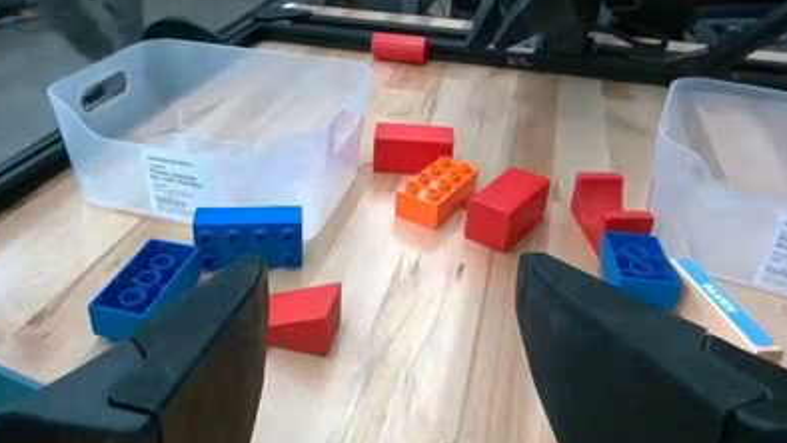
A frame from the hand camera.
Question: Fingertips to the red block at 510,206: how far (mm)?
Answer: I'd put it at 315 mm.

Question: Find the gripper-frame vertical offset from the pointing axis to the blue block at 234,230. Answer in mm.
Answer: The gripper should go 104 mm down.

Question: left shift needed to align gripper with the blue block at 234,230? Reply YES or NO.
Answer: YES

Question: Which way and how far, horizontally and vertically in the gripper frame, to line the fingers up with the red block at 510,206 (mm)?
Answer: It's 101 mm right and 103 mm down in the gripper's frame.

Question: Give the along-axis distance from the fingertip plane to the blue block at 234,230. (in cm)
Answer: Around 24.7 cm to go.

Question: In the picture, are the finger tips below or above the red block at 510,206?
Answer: The finger tips appear below the red block at 510,206 in the picture.

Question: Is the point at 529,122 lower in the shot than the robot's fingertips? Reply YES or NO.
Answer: NO.

